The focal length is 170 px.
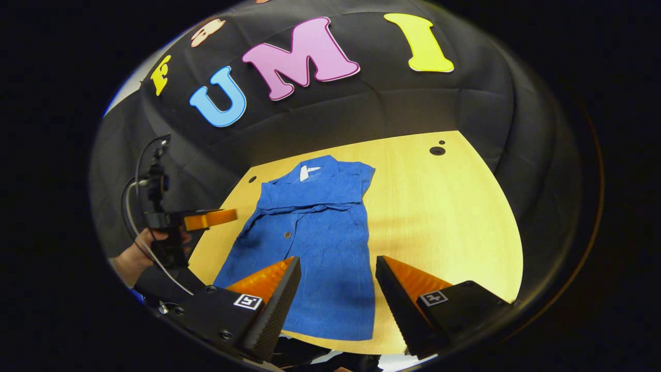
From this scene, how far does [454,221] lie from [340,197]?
0.284m

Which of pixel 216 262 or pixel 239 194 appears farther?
pixel 239 194

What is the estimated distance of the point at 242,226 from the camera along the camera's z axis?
0.531 m

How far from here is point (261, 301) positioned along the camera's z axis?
0.063 meters

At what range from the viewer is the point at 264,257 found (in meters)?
0.367

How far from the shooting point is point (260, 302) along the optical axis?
0.206 feet

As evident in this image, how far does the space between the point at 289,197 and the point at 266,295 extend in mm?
456

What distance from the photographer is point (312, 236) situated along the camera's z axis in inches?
14.72

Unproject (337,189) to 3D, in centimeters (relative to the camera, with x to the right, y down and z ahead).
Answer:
(1.7, -0.3, 46.3)

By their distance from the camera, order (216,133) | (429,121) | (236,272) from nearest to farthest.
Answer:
(236,272)
(429,121)
(216,133)

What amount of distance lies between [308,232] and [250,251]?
0.185m

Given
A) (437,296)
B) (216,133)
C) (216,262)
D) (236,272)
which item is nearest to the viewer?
(437,296)

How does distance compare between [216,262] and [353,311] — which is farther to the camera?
[216,262]

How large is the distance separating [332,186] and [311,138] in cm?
32.5

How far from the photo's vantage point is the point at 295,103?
0.529 metres

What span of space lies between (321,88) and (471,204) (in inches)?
23.00

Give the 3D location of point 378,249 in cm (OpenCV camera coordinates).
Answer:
(9.4, 13.4, 30.1)

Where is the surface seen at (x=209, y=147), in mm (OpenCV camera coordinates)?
(-740, -294, 781)

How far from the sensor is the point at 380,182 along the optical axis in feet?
1.492

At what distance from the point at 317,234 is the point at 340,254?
8.6 centimetres

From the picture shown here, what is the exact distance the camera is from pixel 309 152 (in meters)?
0.770

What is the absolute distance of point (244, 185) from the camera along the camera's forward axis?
31.43 inches
